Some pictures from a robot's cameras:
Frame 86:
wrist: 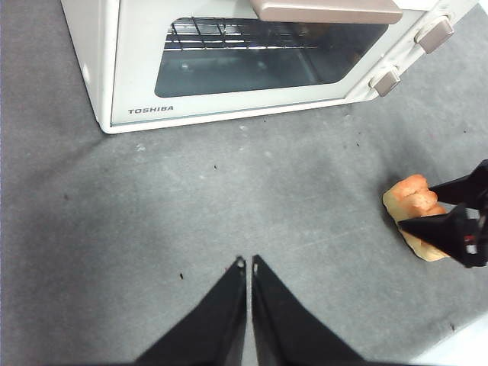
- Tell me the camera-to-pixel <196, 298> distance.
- 31.1 centimeters
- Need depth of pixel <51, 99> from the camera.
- 34.2 centimeters
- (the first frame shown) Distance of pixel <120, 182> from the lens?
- 33.1 centimeters
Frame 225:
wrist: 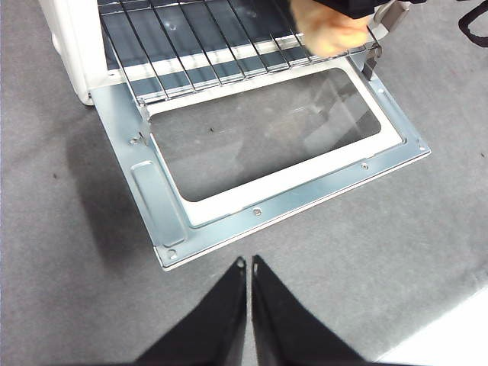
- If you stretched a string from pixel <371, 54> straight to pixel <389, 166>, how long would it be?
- 12.1 centimeters
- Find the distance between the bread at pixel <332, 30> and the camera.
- 29.0 centimeters
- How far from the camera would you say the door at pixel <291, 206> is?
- 29.4 centimeters
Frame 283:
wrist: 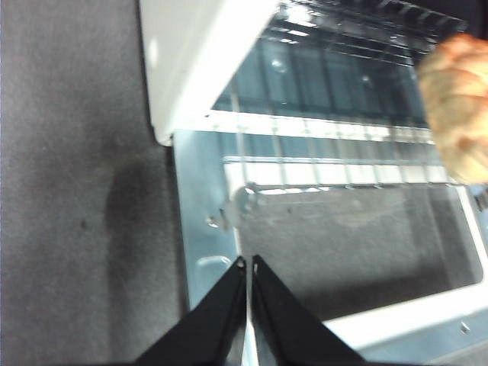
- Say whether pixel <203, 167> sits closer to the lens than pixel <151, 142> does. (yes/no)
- Yes
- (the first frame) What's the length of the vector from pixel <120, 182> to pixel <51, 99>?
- 10.9 centimeters
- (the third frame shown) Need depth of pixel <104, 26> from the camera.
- 25.8 centimeters
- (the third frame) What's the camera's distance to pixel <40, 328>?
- 18.3 centimeters
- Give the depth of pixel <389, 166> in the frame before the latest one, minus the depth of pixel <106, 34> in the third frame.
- 8.3 centimeters
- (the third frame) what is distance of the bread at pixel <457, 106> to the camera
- 23.2 centimeters
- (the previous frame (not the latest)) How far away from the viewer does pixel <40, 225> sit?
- 27.6 centimeters
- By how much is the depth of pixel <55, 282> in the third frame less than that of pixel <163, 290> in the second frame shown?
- 8.7 centimeters
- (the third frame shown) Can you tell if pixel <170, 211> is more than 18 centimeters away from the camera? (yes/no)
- Yes
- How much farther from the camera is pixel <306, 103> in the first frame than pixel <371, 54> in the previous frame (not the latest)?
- 7.5 centimeters
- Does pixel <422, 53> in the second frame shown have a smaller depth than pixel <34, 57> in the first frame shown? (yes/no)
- No
